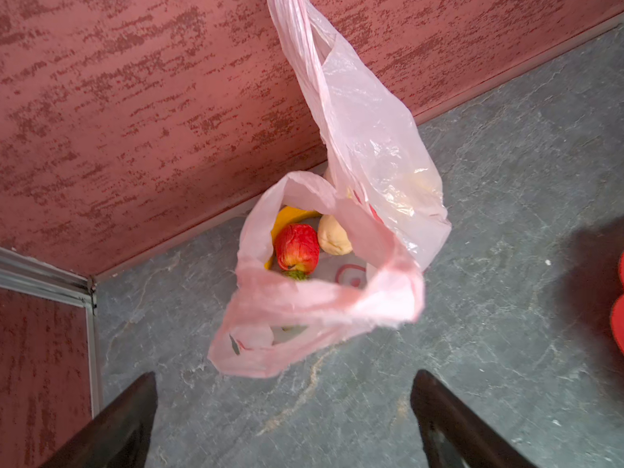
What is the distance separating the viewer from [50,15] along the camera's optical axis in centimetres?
20.0

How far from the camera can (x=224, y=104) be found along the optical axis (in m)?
0.337

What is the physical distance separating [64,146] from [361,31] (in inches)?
14.94

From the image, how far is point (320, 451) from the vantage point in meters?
0.339

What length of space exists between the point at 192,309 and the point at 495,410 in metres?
0.423

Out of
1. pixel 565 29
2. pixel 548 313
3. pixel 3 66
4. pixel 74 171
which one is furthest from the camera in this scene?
pixel 565 29

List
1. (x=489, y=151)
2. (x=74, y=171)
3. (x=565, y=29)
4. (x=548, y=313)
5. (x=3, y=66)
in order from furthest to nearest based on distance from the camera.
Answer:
(x=565, y=29)
(x=489, y=151)
(x=548, y=313)
(x=74, y=171)
(x=3, y=66)

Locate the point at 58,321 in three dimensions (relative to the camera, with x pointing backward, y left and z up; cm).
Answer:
(-41.6, 42.8, -13.9)

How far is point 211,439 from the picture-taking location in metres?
0.350

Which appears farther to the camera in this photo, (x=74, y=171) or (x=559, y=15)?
(x=559, y=15)

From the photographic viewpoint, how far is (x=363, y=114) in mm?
268

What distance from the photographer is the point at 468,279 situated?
16.00 inches

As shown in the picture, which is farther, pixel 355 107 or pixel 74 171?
pixel 74 171

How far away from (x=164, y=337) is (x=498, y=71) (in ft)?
2.439

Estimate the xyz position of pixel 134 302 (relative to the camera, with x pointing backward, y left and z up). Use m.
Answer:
(-0.433, 0.302, -0.109)

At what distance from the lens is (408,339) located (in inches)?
15.02

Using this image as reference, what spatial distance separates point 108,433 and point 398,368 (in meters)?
0.363

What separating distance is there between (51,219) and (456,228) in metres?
0.589

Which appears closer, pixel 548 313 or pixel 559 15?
pixel 548 313

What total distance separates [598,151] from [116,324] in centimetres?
80.6

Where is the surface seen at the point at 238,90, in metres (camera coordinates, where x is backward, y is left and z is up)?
(-0.332, 0.094, 0.168)

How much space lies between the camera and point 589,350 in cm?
36.4

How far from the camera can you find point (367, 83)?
0.258 meters
